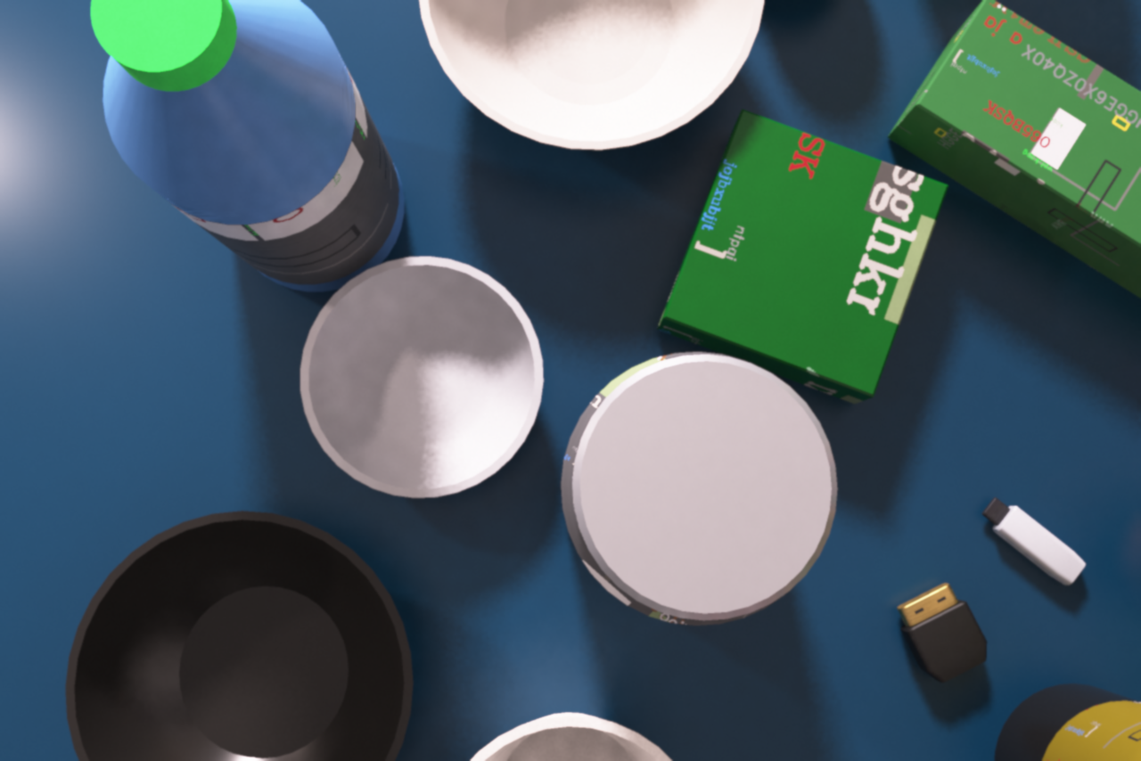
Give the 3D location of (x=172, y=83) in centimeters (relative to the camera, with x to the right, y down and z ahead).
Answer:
(-9.4, -7.0, 27.9)

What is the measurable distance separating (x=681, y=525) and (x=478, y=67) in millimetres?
208

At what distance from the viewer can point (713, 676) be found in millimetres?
435

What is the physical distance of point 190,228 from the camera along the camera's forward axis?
1.480ft

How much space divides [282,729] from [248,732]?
0.040 feet

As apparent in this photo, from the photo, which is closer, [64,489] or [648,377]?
[648,377]

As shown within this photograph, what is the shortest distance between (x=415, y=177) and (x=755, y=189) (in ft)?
0.423

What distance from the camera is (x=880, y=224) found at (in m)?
0.424

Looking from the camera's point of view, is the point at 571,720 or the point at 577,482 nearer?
the point at 577,482

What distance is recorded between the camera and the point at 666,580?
0.314 metres

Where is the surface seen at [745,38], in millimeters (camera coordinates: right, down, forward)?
(61, -120, 417)

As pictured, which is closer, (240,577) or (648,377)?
(648,377)

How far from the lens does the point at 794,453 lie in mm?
318

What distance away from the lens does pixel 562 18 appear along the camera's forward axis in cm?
45.7

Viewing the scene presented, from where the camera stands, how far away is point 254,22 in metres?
0.301

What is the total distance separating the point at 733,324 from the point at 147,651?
0.781ft

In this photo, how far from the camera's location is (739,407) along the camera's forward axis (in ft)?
1.047
